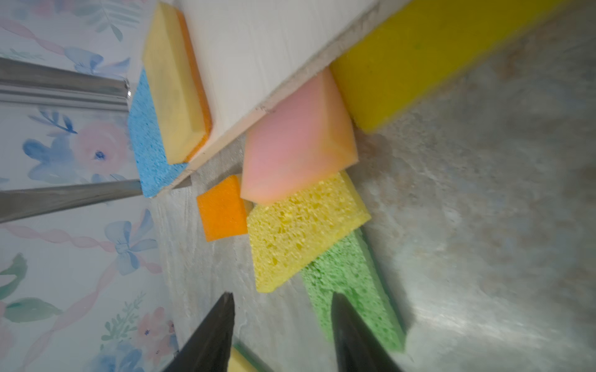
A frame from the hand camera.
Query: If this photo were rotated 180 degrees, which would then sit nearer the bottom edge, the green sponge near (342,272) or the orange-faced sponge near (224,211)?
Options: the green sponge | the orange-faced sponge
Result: the orange-faced sponge
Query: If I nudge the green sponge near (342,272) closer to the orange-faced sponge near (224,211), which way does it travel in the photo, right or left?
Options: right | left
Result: left
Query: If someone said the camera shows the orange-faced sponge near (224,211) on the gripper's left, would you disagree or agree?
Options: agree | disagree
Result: agree
